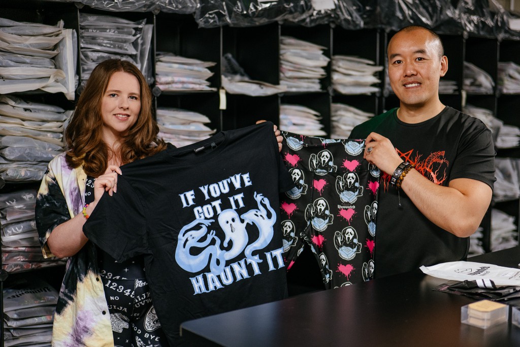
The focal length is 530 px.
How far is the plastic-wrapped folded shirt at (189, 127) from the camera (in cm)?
309.6
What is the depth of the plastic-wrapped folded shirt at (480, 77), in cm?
435.2
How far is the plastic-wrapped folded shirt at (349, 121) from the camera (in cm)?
369.1
